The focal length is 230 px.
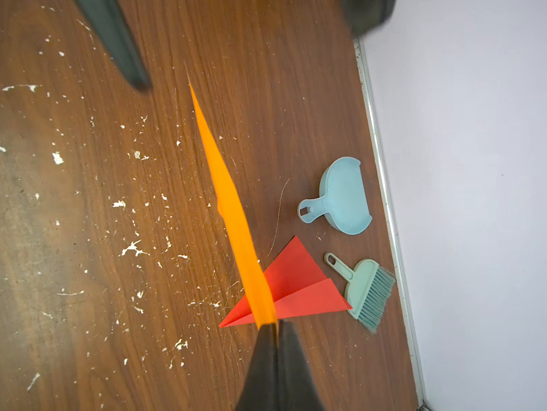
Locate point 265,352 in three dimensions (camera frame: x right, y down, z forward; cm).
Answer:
(-0.3, 4.4, 7.5)

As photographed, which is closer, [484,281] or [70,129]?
[70,129]

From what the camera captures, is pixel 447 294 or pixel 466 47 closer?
pixel 466 47

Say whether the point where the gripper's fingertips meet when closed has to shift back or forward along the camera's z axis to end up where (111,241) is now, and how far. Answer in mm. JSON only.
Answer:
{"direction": "forward", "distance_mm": 213}

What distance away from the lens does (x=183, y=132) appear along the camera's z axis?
36.9cm

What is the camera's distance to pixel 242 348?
38.3 centimetres

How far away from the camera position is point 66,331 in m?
0.277

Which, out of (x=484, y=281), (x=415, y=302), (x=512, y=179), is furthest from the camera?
(x=415, y=302)

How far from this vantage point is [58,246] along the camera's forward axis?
0.921ft

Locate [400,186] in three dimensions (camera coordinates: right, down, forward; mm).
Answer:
(276, -38, 511)

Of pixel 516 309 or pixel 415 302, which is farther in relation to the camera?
pixel 415 302

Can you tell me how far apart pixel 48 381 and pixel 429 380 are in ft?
2.285

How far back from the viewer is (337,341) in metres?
0.480

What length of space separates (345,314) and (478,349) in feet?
0.780

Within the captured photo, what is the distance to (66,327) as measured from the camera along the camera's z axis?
0.278 meters

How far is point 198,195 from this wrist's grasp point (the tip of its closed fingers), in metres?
0.307

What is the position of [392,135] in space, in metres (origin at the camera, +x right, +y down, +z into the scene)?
(0.258, -0.140, 0.507)

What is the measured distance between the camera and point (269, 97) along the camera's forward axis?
45.6 centimetres

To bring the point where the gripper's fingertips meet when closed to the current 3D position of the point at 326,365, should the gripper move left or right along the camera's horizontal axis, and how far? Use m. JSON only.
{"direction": "right", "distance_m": 0.107}

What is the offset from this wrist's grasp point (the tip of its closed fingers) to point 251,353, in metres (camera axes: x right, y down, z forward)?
(-0.036, 0.183, 0.293)

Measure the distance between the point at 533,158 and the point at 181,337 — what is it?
569 millimetres

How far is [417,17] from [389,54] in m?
0.066

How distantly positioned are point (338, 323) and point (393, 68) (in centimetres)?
50.7

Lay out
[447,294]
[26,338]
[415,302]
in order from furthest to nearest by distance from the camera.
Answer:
[415,302] > [447,294] > [26,338]

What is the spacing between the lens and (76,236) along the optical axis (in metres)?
0.290

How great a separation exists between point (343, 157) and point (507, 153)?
10.06 inches

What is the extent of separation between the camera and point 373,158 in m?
0.588
